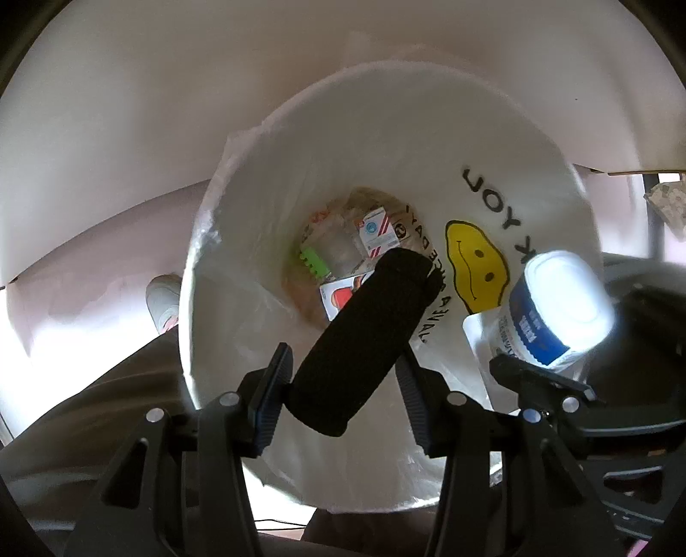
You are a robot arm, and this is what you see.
1. Camera distance of the spot at pixel (x=458, y=200)? (Unit: mm) No need to be exact. Number only.
219
2. What is the depth value of the spot at pixel (x=344, y=479)? (Unit: mm) No need to be exact. Number only.
139
3. please estimate depth for the spot at pixel (x=239, y=250)
(Unit: mm) No need to be exact. Number only.
110
4. distance from camera to the spot at pixel (x=494, y=282)? (Unit: mm) No need to be exact. Number only.
231
